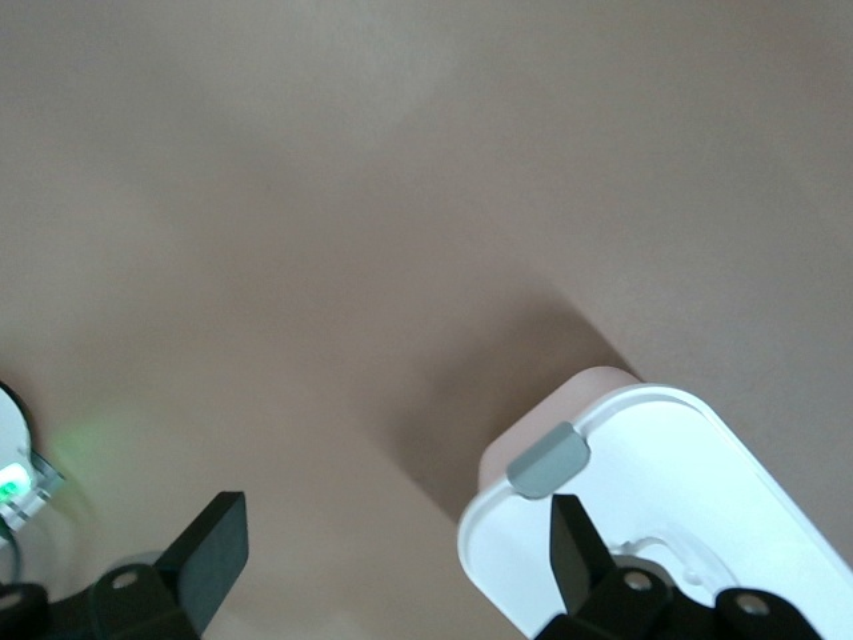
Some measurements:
- How far is the lid at column 673, row 494 from the end of the gripper fingers? No need to be exact.
- 0.32 m
